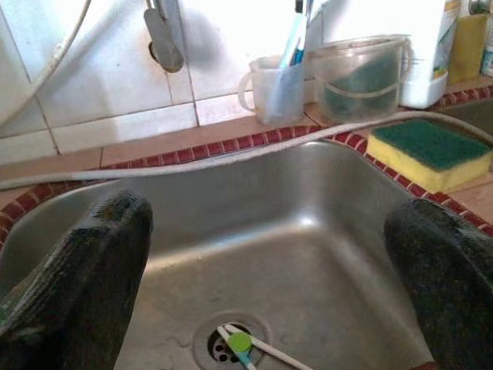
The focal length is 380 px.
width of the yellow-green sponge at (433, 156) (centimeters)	10.9
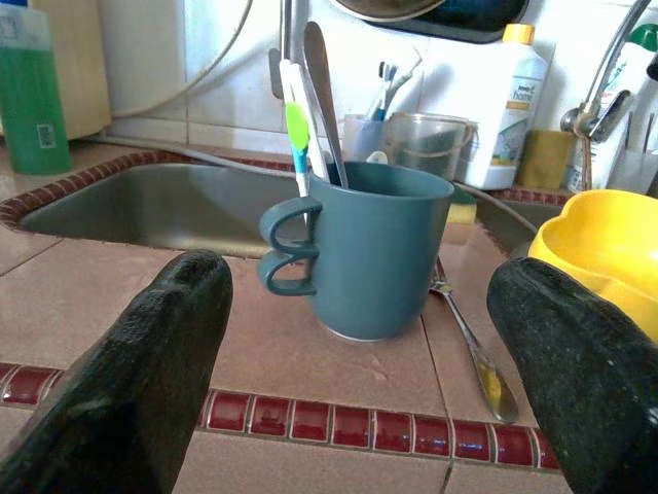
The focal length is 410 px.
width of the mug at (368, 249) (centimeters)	10.2
